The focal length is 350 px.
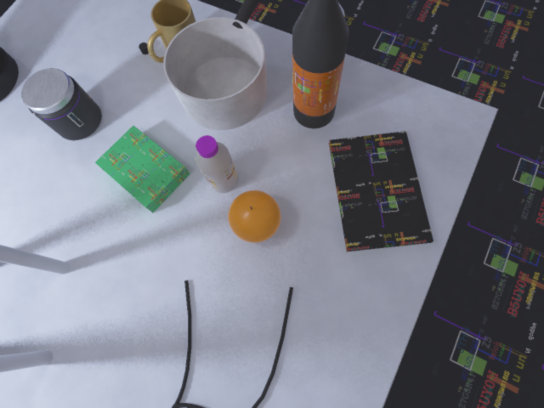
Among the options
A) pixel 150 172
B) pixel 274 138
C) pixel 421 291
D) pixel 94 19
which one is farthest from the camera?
pixel 94 19

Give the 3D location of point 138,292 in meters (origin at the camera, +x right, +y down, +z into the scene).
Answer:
(-0.215, 0.142, 0.567)

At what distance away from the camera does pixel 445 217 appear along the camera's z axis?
1.880 ft

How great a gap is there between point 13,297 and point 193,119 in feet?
1.39

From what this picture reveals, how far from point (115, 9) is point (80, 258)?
540 millimetres

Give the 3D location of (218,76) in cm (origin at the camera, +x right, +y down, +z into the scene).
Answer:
(-10.5, -24.6, 68.5)

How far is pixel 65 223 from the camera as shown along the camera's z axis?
2.012ft

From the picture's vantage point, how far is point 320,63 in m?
0.48

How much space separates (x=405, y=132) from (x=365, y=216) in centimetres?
17.0

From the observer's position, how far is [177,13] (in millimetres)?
667

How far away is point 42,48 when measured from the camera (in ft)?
2.44

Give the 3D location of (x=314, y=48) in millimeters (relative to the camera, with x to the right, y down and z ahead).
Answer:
(55, -201, 459)

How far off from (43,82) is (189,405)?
22.01 inches

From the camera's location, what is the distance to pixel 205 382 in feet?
1.70

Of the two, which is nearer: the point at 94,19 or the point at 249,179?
the point at 249,179

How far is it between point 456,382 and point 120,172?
110.2 cm

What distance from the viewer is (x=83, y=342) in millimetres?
548

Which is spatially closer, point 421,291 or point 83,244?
point 421,291

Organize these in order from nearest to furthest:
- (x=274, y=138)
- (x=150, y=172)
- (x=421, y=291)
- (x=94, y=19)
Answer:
(x=421, y=291) → (x=150, y=172) → (x=274, y=138) → (x=94, y=19)

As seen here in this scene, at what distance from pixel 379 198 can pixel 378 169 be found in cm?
5.2

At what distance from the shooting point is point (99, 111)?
2.178 feet

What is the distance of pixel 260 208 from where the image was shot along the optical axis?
0.52 metres

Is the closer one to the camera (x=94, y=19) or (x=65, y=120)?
(x=65, y=120)
